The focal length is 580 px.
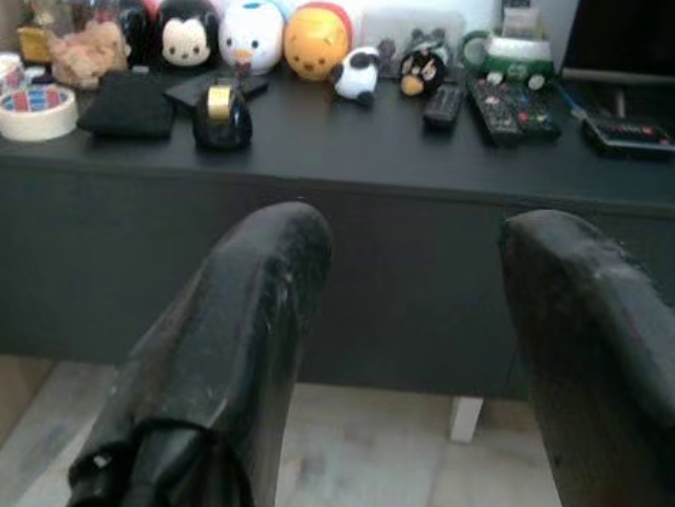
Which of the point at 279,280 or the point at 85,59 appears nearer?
the point at 279,280

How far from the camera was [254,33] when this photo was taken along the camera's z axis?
84.4cm

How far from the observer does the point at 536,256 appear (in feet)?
0.266

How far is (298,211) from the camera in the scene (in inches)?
3.48

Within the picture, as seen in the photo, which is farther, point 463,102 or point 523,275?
point 463,102

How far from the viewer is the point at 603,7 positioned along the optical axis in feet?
2.521

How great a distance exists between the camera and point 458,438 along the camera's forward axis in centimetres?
102.6

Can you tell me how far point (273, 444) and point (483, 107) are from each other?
78.0 centimetres

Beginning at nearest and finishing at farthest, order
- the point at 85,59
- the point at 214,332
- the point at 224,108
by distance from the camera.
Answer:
the point at 214,332, the point at 224,108, the point at 85,59

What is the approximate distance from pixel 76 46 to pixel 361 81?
0.393 m

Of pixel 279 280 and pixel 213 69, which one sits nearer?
pixel 279 280

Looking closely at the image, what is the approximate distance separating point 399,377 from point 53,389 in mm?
671

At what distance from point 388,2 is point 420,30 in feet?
0.224

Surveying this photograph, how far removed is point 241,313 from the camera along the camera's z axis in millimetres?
63

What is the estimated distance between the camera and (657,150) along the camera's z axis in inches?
28.59

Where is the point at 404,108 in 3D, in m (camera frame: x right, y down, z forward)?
(0.095, -0.206, 0.817)

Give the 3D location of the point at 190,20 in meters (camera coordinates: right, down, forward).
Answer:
(-0.218, -0.344, 0.845)

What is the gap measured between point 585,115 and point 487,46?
197mm

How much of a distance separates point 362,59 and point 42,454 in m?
0.818

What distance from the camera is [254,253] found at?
0.238 feet

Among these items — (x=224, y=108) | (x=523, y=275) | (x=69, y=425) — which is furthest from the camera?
(x=69, y=425)

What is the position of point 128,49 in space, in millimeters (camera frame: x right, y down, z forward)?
(-310, -302, 850)

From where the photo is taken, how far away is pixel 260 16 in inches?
33.24
